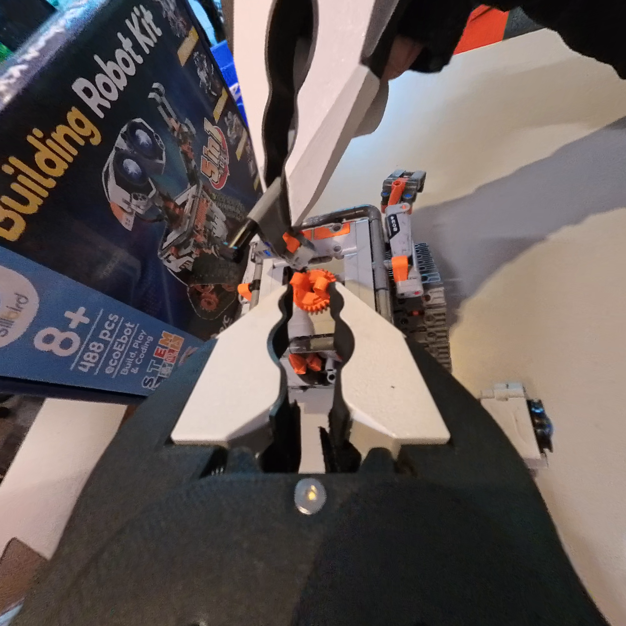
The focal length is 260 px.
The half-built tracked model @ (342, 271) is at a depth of 16.2 cm.
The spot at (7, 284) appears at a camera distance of 13.2 cm.
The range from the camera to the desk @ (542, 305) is 21.7 cm.
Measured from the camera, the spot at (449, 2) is 8.8 cm away.
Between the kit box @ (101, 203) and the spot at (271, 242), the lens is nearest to the spot at (271, 242).
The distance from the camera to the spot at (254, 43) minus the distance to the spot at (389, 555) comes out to 5.9 cm.
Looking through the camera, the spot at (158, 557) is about 4.2 cm away.
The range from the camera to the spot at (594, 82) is 28.2 cm.
